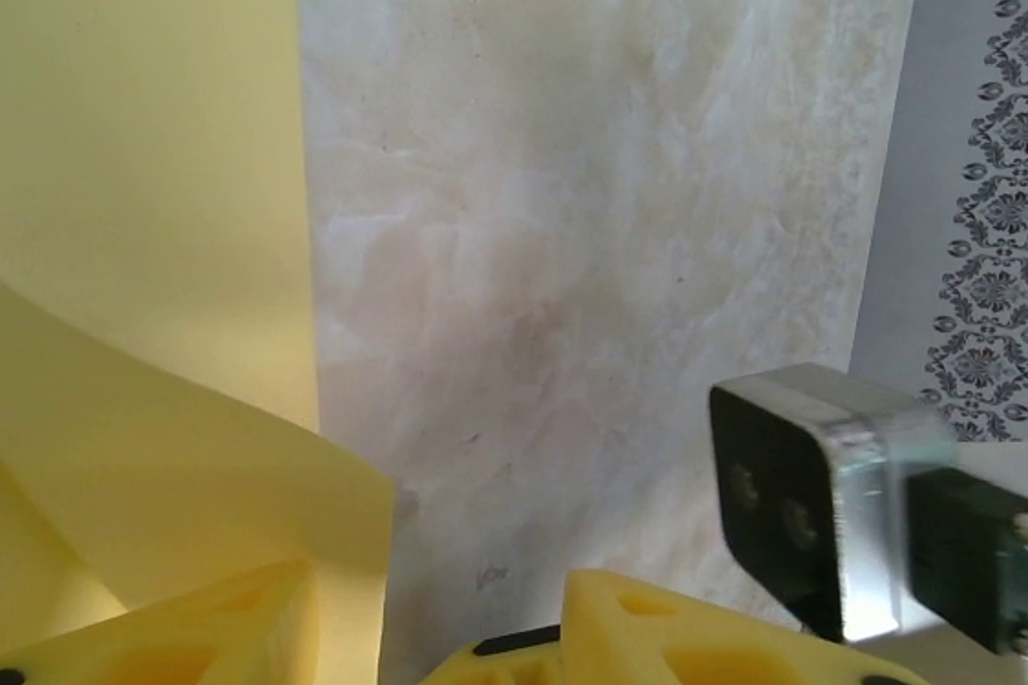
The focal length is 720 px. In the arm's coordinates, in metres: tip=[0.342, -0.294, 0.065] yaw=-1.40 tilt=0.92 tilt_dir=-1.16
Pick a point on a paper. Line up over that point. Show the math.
Paper: pixel (88, 236)
Spot straight below the gripper: (222, 493)
Gap right in the picture ≈ -0.018 m
Gap up in the picture ≈ 0.046 m
Picture right, in the arm's axes = (cos(yaw), sin(yaw)) = (cos(-1.40), sin(-1.40)) = (0.170, -0.985)
Picture up, in the arm's axes = (-sin(yaw), cos(yaw)) = (0.985, 0.170)
Move = gap right · picture right + gap up · picture up = -0.018 · (0.170, -0.985) + 0.046 · (0.985, 0.170) = (0.042, 0.026) m
Target = tip + move = (0.342, -0.294) + (0.042, 0.026) = (0.384, -0.268) m
Distance to move = √(0.042² + 0.026²) = 0.049 m
Lined up to begin with (within 0.02 m)? 0.049 ≥ 0.02, so no
